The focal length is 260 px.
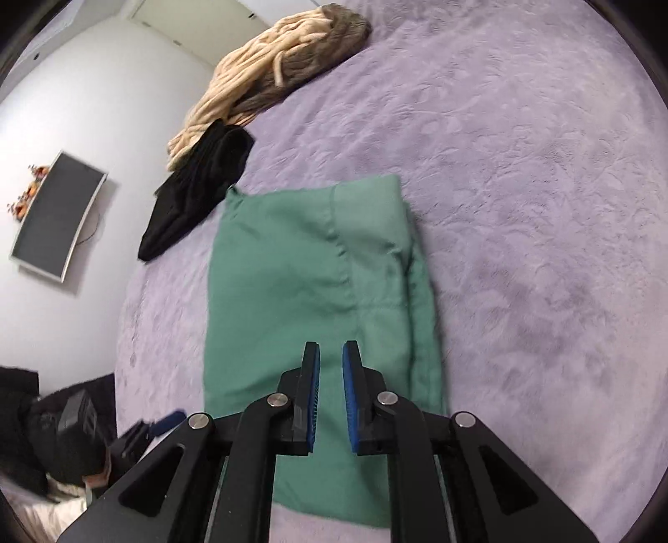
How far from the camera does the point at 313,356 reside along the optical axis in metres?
0.106

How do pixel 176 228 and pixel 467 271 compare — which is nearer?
pixel 467 271

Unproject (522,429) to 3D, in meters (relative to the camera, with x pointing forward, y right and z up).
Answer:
(0.111, 0.125, -0.093)

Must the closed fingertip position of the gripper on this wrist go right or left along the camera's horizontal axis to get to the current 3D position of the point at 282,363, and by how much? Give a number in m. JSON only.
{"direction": "left", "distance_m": 0.037}

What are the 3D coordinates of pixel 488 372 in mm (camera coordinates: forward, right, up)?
(140, 106, -57)

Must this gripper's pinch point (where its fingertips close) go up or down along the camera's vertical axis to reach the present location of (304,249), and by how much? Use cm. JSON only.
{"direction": "up", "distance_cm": 6.6}

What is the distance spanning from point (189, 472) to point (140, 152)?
198.1cm

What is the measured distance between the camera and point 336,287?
192 millimetres

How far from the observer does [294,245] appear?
0.216 metres

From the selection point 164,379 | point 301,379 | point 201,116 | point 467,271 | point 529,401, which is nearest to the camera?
point 301,379

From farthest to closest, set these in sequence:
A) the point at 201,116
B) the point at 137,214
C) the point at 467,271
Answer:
1. the point at 137,214
2. the point at 201,116
3. the point at 467,271

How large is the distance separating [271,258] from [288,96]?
467 millimetres

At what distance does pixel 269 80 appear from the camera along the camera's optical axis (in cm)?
43.2

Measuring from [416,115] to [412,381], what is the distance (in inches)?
11.25

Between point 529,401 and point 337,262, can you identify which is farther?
point 337,262

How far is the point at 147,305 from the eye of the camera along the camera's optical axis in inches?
20.24

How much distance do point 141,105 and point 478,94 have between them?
7.038ft

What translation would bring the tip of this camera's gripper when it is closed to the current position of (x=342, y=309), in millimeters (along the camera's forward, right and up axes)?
(59, 9, 19)

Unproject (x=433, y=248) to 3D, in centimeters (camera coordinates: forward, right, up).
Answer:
(18.9, 8.3, 2.9)

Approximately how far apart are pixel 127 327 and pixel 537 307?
0.835 metres

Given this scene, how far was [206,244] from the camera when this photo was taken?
0.404 metres

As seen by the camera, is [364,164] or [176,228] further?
[176,228]

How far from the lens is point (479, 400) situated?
13.7cm

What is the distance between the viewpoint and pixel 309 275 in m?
0.203

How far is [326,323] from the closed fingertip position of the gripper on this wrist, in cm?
6.4

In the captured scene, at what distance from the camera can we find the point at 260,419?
0.068 metres

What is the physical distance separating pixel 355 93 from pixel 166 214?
1.525 feet
